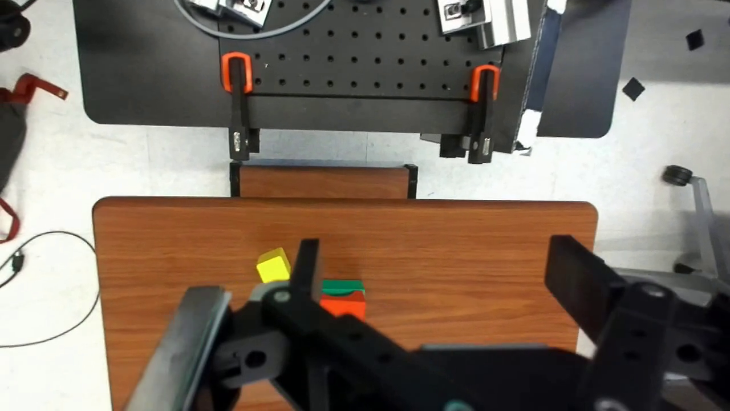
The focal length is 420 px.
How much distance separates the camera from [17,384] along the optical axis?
49.51 inches

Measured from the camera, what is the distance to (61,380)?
127.1 centimetres

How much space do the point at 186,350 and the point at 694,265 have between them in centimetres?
178.5

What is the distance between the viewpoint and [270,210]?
1.536 ft

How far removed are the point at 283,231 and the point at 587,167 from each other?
1.153 metres

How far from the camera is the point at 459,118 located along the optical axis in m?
0.480

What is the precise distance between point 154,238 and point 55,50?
36.21 inches

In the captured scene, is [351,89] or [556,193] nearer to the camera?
[351,89]

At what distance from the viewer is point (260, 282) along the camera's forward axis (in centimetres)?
48.7

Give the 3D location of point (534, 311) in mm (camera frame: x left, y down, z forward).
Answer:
(-219, 136, 542)

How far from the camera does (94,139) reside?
3.702 ft

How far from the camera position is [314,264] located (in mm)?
135

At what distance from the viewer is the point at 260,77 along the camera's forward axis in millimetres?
436

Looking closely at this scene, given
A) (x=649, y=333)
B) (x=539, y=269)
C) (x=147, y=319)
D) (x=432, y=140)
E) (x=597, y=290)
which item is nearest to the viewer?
(x=649, y=333)

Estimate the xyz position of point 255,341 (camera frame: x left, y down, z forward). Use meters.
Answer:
(0.029, 0.036, 0.111)

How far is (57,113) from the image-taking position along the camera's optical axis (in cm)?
110.1

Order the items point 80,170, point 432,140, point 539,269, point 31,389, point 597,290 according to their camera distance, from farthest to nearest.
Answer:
point 31,389, point 80,170, point 432,140, point 539,269, point 597,290

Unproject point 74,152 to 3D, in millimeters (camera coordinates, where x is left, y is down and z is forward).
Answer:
(785, -145, 1132)

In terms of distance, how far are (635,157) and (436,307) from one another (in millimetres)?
1132

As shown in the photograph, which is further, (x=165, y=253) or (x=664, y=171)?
(x=664, y=171)

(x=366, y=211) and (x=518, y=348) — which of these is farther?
(x=366, y=211)

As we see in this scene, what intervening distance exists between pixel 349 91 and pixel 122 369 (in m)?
0.415

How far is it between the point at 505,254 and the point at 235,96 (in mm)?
361
